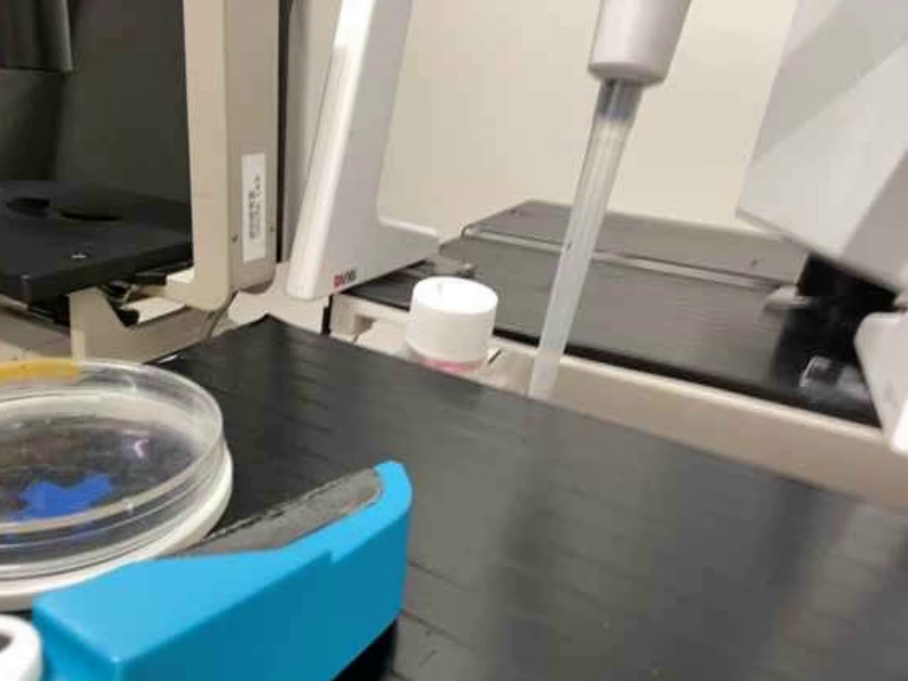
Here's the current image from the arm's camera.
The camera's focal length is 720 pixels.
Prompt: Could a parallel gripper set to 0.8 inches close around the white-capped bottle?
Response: No

